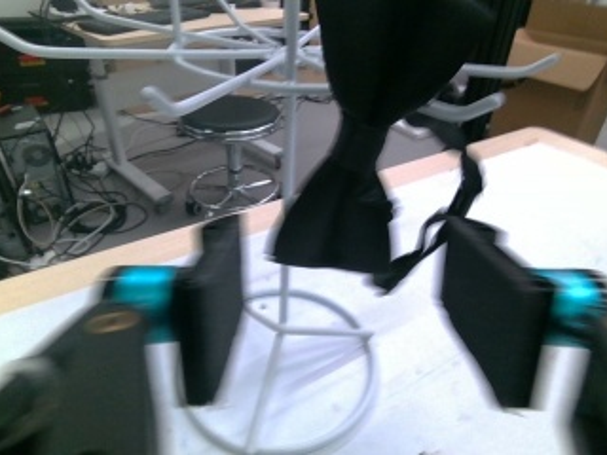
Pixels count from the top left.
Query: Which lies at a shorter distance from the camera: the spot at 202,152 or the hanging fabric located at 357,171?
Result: hanging fabric located at 357,171
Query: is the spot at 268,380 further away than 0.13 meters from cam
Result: Yes.
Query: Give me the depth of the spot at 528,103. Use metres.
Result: 1.93
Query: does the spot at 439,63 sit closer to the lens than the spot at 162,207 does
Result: Yes.
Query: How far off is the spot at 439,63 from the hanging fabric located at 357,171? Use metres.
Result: 0.04
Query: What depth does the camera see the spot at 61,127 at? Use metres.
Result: 2.23
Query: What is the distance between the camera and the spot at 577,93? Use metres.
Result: 1.75
